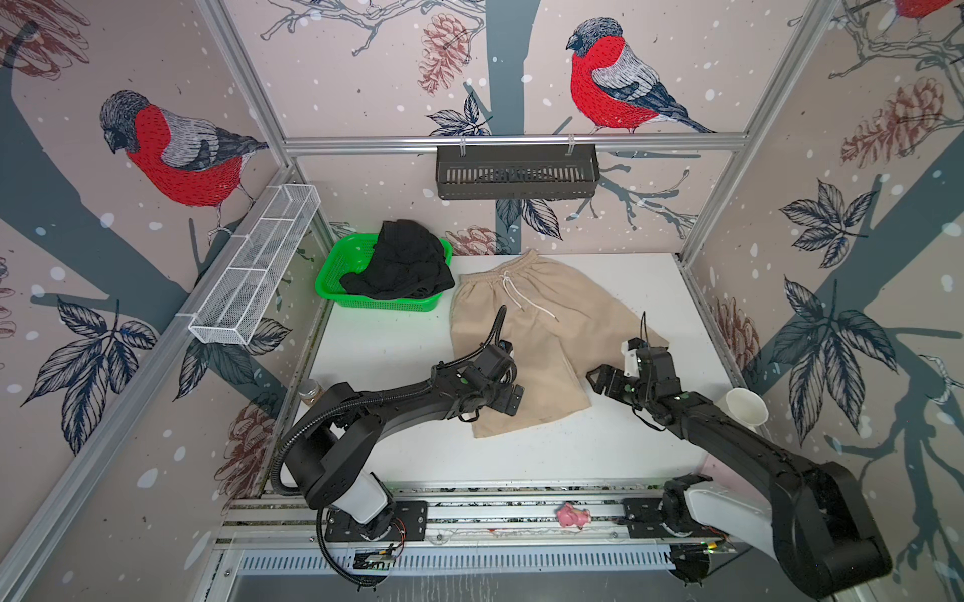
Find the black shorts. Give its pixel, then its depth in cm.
(407, 261), 114.2 cm
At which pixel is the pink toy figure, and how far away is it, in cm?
(567, 516), 72.4 cm
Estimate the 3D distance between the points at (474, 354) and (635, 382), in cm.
34.3
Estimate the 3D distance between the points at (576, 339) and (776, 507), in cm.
59.4
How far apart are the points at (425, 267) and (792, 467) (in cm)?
90.8
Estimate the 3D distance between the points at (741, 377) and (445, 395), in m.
0.86
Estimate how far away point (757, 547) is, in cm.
50.4
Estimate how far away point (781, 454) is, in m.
0.48
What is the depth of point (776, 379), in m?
0.87
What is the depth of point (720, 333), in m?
1.09
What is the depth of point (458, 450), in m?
0.84
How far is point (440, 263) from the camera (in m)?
1.09
